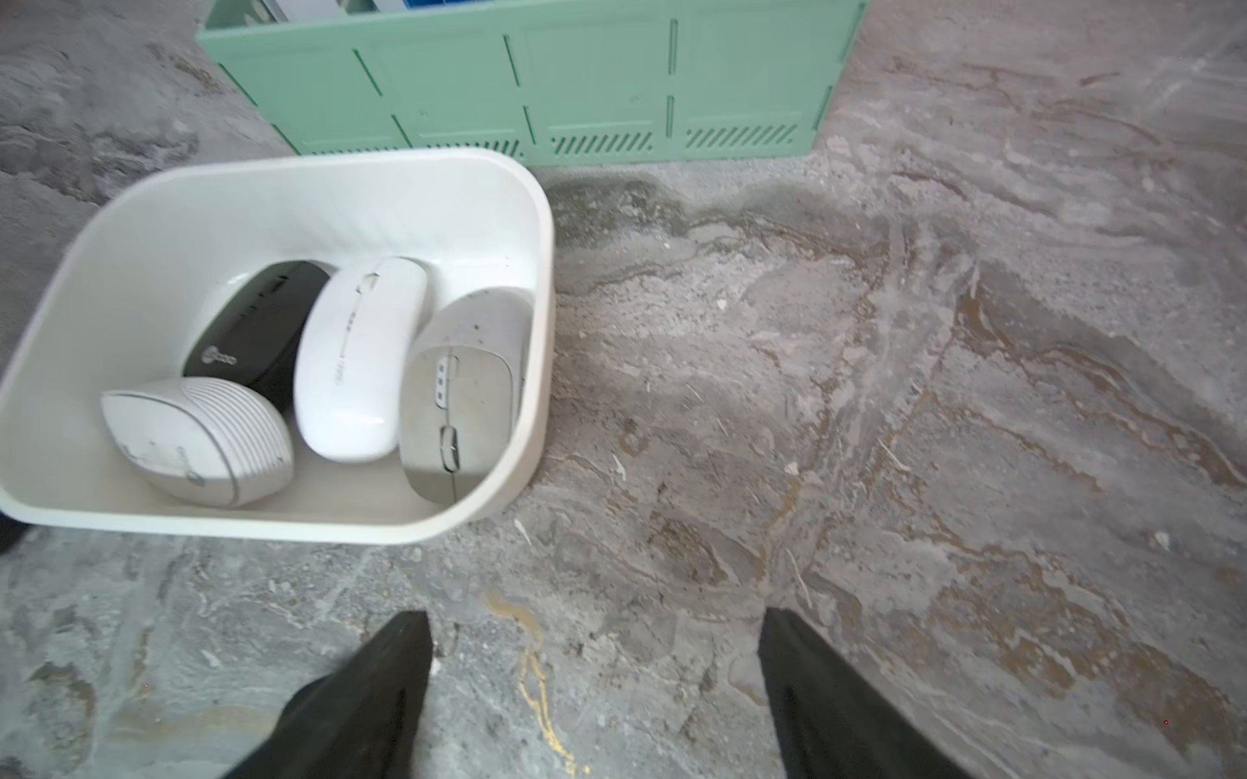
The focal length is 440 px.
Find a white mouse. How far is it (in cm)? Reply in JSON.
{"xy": [365, 312], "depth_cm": 22.8}
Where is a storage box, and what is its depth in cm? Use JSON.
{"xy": [162, 255], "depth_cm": 23.5}
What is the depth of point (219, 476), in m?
0.20
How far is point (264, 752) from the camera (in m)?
0.06
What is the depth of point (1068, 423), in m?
0.20
